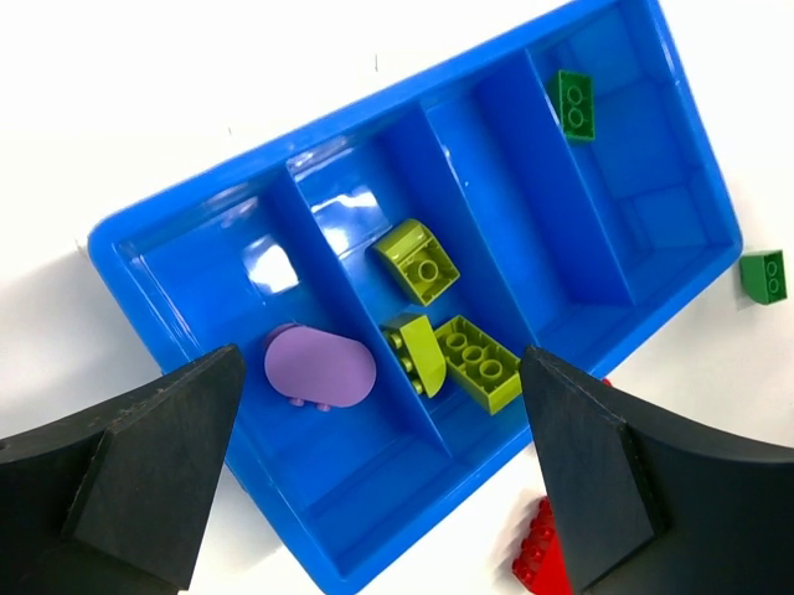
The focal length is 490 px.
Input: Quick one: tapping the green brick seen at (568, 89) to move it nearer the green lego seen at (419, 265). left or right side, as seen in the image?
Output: Right
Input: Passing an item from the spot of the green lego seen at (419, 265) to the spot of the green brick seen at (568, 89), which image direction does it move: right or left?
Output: Right
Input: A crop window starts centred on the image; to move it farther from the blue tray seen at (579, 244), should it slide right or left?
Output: Left
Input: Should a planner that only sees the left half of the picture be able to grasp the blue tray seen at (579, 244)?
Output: No
